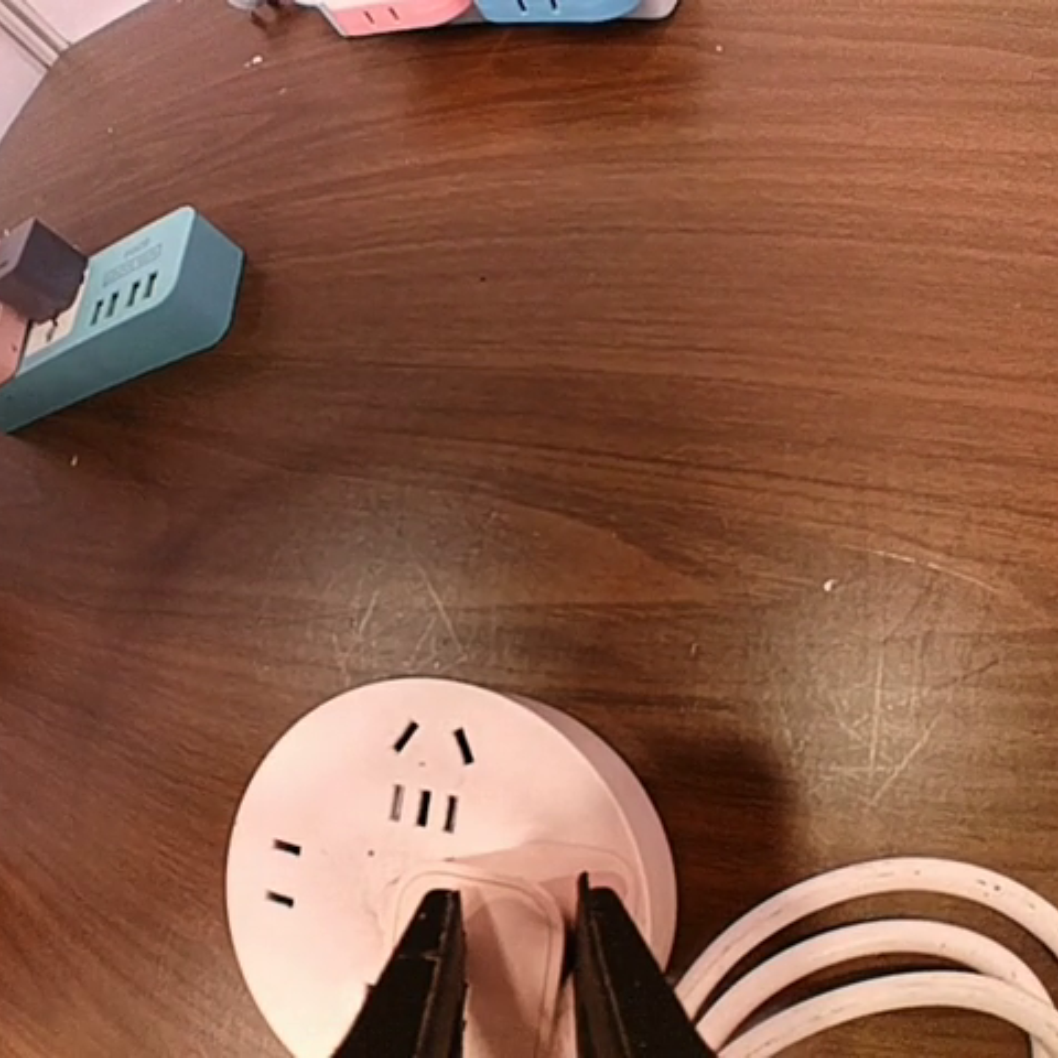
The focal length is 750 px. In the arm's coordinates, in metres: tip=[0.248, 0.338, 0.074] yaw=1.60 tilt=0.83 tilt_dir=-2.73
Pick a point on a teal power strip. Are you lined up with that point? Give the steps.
Teal power strip: at (155, 303)
Going straight down, the gripper lands at: (518, 924)
Error right in the picture ≈ -0.149 m
Error up in the picture ≈ 0.174 m
Picture right, in the arm's axes = (cos(yaw), sin(yaw)) = (cos(1.60), sin(1.60)) = (-0.029, 1.000)
Picture up, in the arm's axes = (-sin(yaw), cos(yaw)) = (-1.000, -0.029)
Move = error right * picture right + error up * picture up = -0.149 * (-0.029, 1.000) + 0.174 * (-1.000, -0.029) = (-0.170, -0.154) m
Target = tip + move = (0.248, 0.338) + (-0.170, -0.154) = (0.078, 0.184) m
Distance to move = sqrt((-0.170)^2 + (-0.154)^2) = 0.229 m
Lined up (within 0.02 m)? 0.229 >= 0.02, so no
